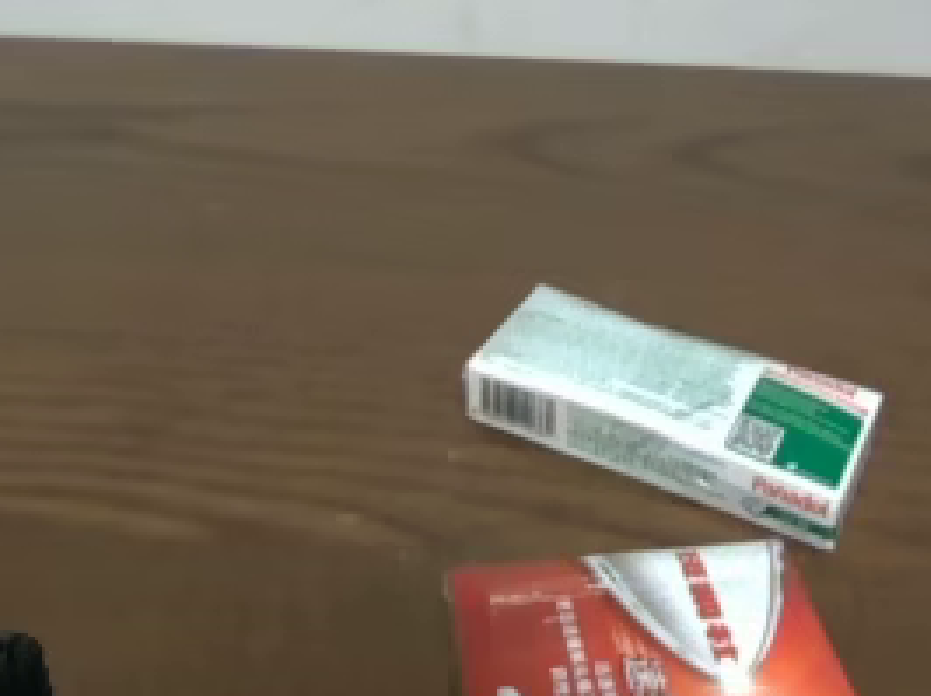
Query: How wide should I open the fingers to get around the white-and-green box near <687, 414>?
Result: approximately 46 millimetres
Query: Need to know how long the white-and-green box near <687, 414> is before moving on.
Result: approximately 117 millimetres
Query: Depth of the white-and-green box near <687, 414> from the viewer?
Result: approximately 332 millimetres
